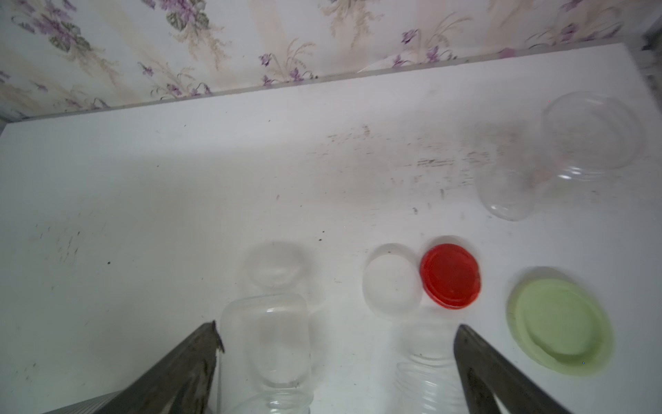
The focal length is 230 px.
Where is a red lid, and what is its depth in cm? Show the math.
Position in the image: (449, 268)
Edges: (422, 283), (478, 269)
Size in pixels = √((478 - 422)² + (283 - 269)²) = 58 px
Actual size ≈ 6.1 cm
Depth = focal length × actual size / size in pixels = 230 × 6.1 / 58 = 24.2 cm
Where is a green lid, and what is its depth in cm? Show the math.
Position in the image: (559, 325)
Edges: (532, 358), (587, 294)
Size in pixels = √((587 - 532)² + (358 - 294)²) = 84 px
Actual size ≈ 8.1 cm
Depth = focal length × actual size / size in pixels = 230 × 8.1 / 84 = 22.2 cm
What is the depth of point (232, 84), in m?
0.443
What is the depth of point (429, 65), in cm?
38.0
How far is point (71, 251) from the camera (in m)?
0.359
